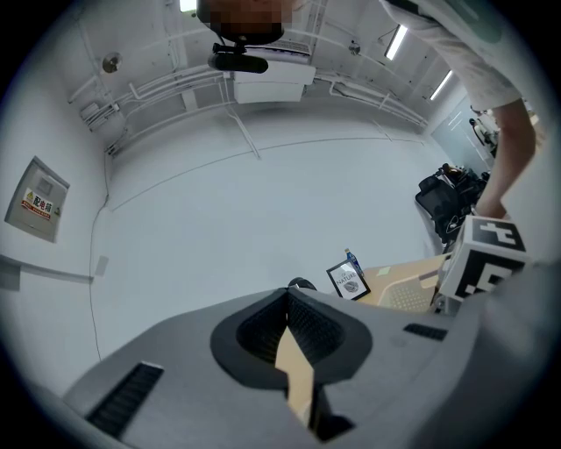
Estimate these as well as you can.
Q1. Say the depth of the surface at column 266, row 260. Answer in cm. A rough figure will do.
A1. 81cm

Q2. Which sits in front relative to the camera, the surface at column 352, row 220 or the surface at column 247, row 247?
A2. the surface at column 247, row 247

Q3. How do the surface at column 264, row 146 and the surface at column 201, row 178 compare, which is closer to the camera?
A3. the surface at column 201, row 178

Q4. Give me the depth of the surface at column 274, row 214. Answer in cm. A rough figure will do.
A4. 92cm

Q5. Estimate the distance between the camera and the surface at column 365, row 129. Answer in cm. A rough figure will do.
A5. 168cm

Q6. How far is the surface at column 201, row 178 to the surface at column 365, row 129 in cm? A rough figure will do.
A6. 247cm

